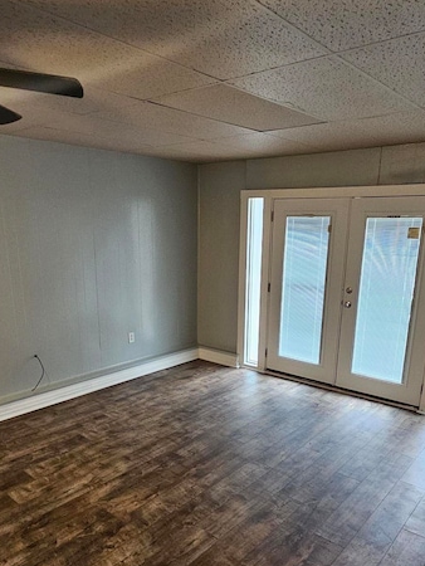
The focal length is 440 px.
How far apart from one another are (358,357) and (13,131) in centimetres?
366

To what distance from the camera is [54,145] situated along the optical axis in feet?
13.5

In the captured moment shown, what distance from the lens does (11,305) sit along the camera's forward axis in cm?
387

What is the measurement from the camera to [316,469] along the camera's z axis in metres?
2.95

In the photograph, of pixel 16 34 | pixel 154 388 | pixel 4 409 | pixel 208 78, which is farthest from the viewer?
pixel 154 388

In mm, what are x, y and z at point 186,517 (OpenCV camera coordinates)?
(-154, 1402, 2399)

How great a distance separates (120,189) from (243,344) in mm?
2224

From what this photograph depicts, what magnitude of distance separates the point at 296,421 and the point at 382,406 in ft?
3.13

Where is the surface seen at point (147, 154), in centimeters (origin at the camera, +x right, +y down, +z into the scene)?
(-66, -126, 471)

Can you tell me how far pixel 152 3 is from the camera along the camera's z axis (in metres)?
1.58

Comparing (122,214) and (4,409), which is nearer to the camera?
(4,409)

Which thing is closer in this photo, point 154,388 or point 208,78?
point 208,78

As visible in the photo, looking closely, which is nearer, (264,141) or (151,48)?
(151,48)

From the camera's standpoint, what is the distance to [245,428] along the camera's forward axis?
11.8 ft

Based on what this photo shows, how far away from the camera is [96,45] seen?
76.1 inches

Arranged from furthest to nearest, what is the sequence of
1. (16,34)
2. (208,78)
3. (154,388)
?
(154,388), (208,78), (16,34)

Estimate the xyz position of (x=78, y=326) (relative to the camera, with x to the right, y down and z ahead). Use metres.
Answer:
(-1.36, 0.47, 4.40)

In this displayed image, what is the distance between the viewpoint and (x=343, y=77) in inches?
89.6

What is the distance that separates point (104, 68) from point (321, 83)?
1.06 meters

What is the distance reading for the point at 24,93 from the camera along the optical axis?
2591mm

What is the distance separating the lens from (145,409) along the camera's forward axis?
401cm

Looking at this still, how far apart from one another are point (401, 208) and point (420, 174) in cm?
30

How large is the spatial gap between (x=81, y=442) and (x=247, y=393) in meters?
1.79
